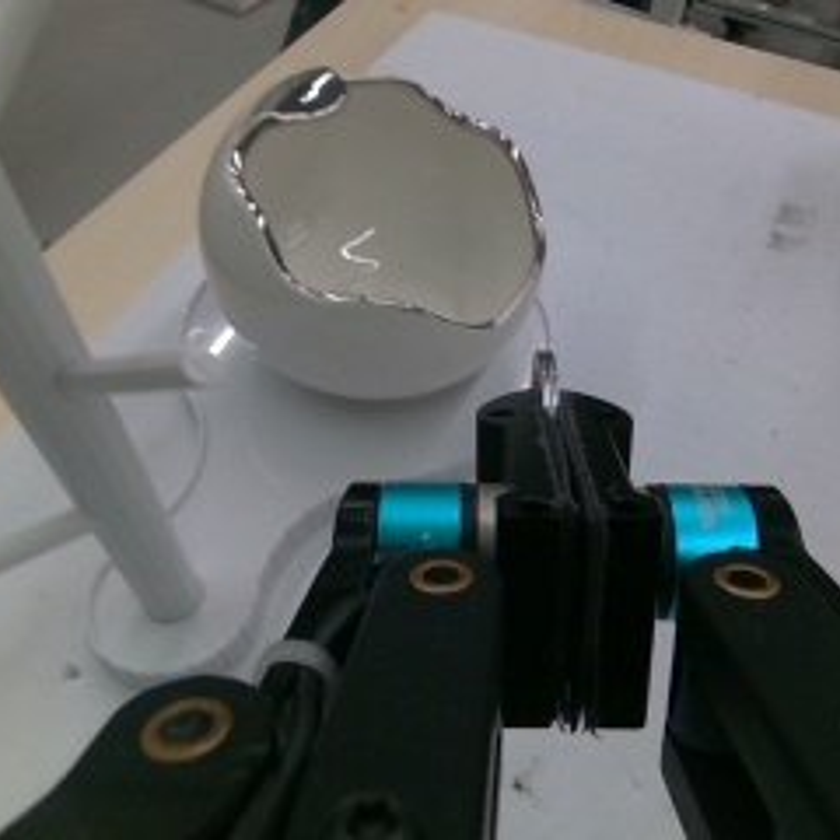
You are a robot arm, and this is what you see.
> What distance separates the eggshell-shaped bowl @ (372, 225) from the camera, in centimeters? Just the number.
33.4
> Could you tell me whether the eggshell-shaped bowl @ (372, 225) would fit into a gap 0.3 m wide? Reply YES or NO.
YES
